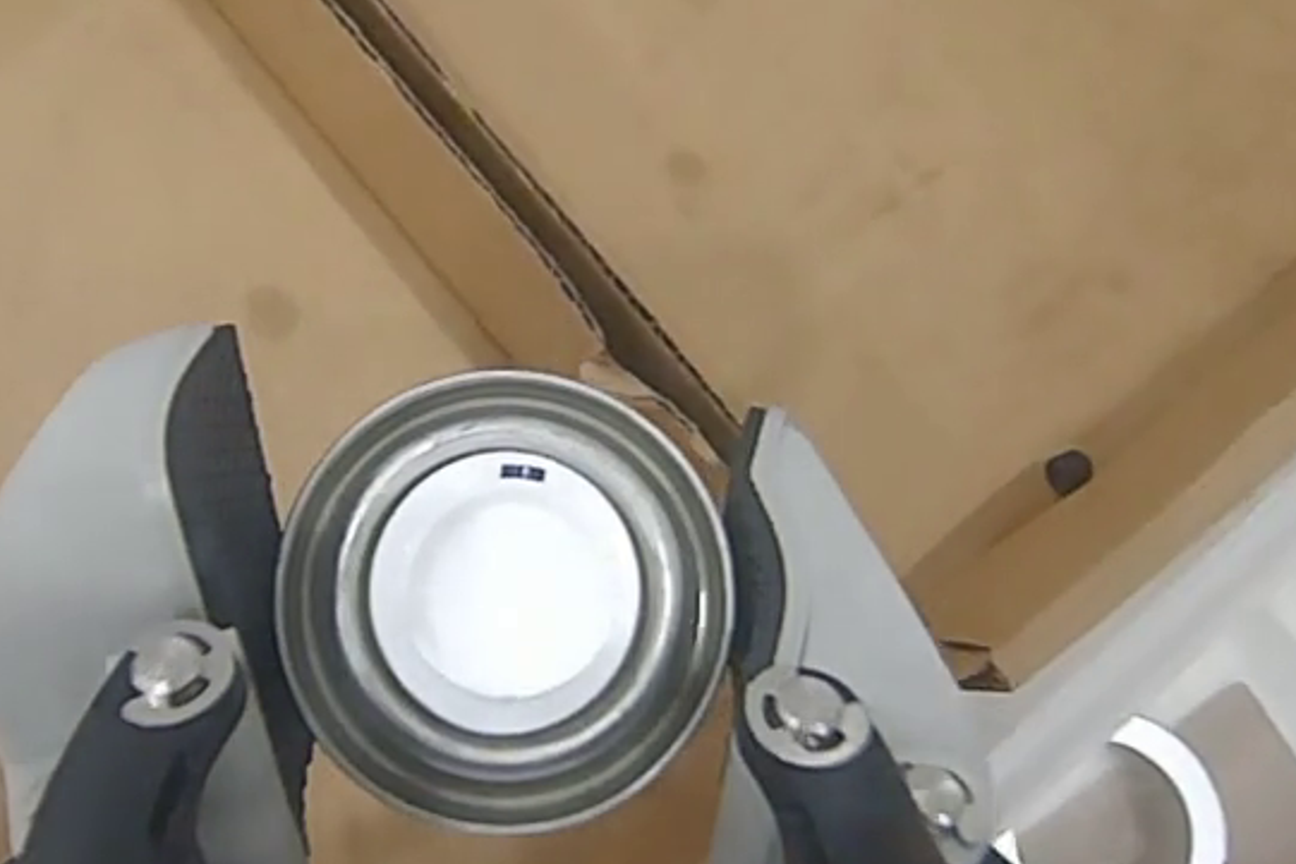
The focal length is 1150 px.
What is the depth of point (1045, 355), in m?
0.257
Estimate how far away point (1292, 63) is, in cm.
26.9
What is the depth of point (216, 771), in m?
0.093
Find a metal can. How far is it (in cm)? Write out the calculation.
Pixel: (501, 601)
Edges: (504, 372), (504, 829)
Span in pixels = 829 - 372 = 457 px
True span ≈ 4.5 cm
Depth = focal length * true span / span in pixels = 1150 * 4.5 / 457 = 11.3 cm
